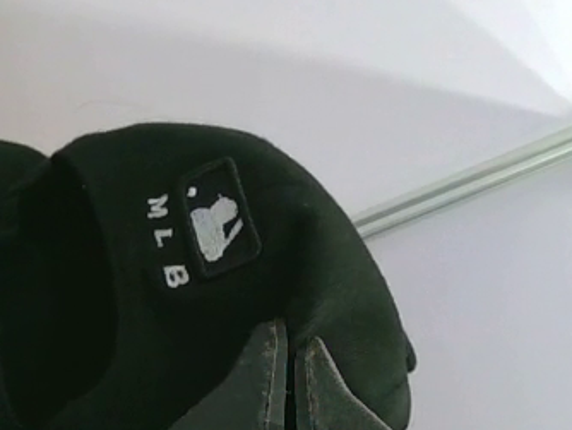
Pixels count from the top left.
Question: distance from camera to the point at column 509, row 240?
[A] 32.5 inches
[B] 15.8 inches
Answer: [A] 32.5 inches

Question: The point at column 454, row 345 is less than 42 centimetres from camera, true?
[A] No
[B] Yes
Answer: [A] No

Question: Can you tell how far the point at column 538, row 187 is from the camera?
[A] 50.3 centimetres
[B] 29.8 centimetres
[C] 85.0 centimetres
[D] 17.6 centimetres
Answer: [C] 85.0 centimetres

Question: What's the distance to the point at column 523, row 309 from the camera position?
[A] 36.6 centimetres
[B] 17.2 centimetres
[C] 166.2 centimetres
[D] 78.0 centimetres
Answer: [D] 78.0 centimetres

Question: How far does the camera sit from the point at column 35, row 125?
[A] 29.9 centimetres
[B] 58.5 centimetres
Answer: [B] 58.5 centimetres

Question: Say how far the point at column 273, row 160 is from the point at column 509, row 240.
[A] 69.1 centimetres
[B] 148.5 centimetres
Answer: [A] 69.1 centimetres

